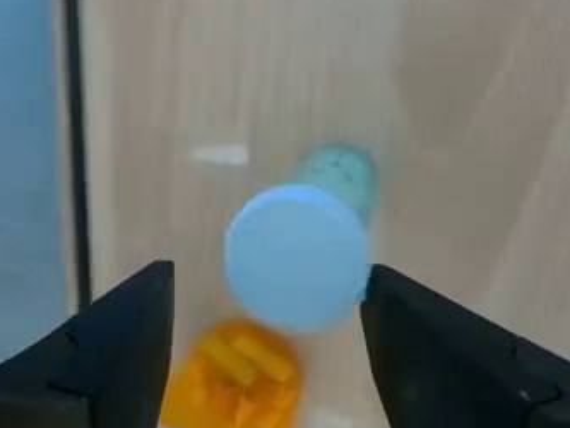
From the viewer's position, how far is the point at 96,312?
0.254 ft

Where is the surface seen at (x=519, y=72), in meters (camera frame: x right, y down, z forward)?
(0.057, -0.035, 0.143)

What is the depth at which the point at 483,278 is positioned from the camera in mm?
161

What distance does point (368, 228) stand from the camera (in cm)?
16.4

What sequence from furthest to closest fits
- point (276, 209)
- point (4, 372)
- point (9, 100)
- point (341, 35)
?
point (9, 100) → point (341, 35) → point (276, 209) → point (4, 372)

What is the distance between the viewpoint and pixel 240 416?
16.5 cm

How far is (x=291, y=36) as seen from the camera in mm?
152

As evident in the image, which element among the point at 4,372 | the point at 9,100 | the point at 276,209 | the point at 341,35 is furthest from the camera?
the point at 9,100

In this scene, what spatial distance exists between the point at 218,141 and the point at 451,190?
67mm

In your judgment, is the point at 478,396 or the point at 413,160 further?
the point at 413,160

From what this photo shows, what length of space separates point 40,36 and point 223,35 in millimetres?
1131

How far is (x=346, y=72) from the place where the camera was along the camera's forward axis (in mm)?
151

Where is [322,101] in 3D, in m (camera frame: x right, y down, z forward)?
(0.010, -0.031, 0.155)

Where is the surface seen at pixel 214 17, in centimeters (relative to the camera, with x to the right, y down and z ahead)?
(-2.0, -5.6, 15.4)

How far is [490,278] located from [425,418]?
0.09 m

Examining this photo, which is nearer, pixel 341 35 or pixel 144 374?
pixel 144 374

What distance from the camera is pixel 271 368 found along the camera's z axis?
0.559 ft

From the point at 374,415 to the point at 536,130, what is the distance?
0.324ft

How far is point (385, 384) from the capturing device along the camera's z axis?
0.10 metres

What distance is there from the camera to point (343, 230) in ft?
0.31

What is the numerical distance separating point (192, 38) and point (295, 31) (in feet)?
0.10

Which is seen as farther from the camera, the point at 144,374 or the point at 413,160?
the point at 413,160

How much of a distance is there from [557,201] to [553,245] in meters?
0.01
